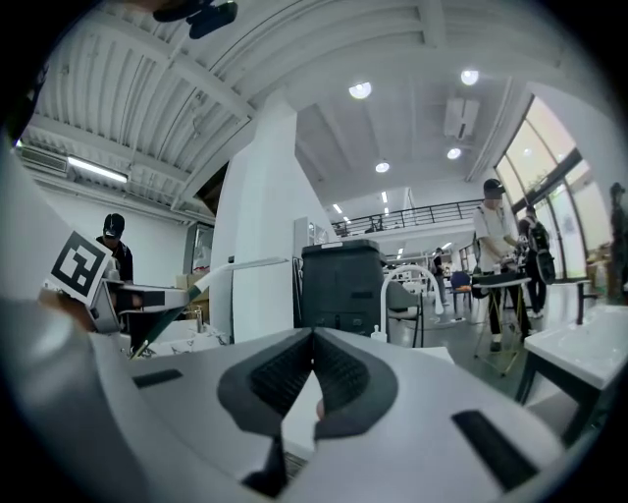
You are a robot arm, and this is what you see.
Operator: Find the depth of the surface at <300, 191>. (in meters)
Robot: About 2.868 m from the camera.
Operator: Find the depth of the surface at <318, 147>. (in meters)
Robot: About 4.669 m from the camera.
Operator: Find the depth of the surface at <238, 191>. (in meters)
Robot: About 1.327 m from the camera.
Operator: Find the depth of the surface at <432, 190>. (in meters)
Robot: About 4.725 m from the camera.
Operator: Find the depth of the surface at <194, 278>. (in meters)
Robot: About 1.156 m from the camera.
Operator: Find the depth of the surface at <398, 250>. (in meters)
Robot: About 5.823 m from the camera.
